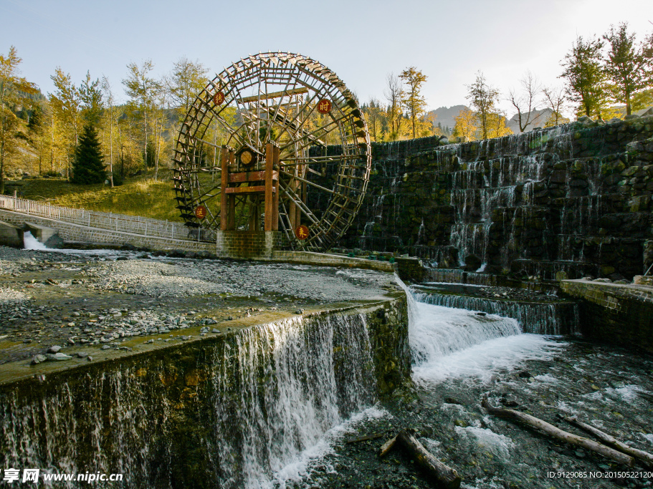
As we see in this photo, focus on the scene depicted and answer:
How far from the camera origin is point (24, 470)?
2676mm

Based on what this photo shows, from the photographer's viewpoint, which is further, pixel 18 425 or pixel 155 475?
pixel 155 475

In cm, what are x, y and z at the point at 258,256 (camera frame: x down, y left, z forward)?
(51, 284, 1469)

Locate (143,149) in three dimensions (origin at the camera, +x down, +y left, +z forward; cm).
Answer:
(-952, 1841, 3566)

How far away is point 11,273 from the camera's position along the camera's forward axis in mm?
8668

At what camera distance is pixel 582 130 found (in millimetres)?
15659

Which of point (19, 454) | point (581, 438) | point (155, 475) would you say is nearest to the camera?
point (19, 454)

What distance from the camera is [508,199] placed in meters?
15.4

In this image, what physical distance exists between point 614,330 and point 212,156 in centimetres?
3321

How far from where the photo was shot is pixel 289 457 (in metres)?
4.39

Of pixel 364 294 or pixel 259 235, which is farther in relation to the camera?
pixel 259 235

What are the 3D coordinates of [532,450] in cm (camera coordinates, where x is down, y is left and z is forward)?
(276, -277, 457)

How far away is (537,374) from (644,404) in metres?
1.60

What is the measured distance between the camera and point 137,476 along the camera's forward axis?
3208mm

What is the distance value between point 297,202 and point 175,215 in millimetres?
13283

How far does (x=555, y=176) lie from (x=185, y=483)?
1694 cm

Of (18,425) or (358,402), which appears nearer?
(18,425)

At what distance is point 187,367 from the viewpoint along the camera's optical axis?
3688mm

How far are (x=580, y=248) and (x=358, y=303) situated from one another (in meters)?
11.3

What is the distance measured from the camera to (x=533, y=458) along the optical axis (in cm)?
441

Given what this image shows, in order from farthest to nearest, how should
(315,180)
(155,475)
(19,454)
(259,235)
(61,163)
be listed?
(61,163) → (315,180) → (259,235) → (155,475) → (19,454)

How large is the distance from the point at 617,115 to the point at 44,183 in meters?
45.2

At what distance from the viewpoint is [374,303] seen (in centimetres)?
631
